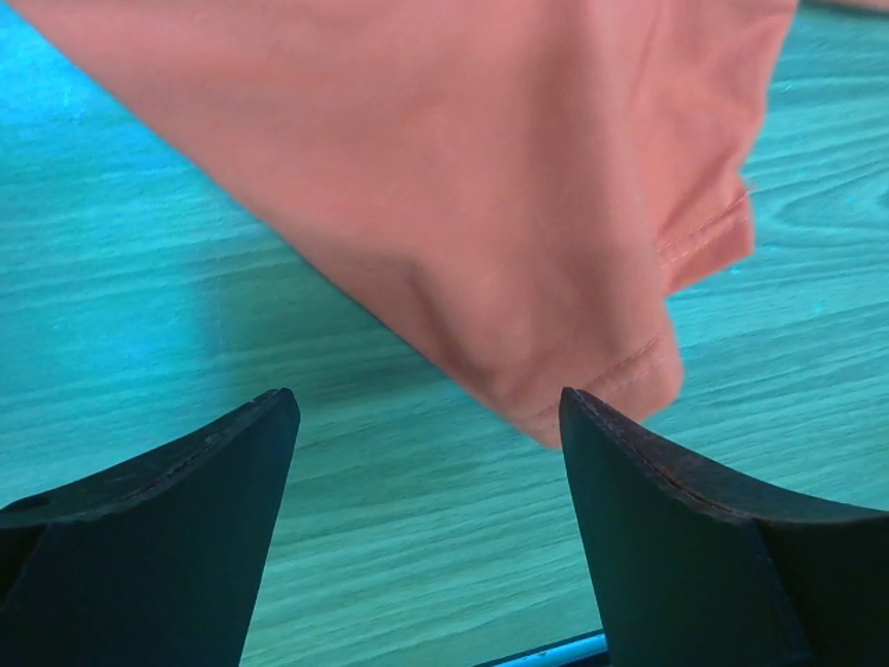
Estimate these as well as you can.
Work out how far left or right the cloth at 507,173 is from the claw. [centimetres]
2.4 cm to the right, roughly.
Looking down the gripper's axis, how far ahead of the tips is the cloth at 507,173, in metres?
0.059 m or so.
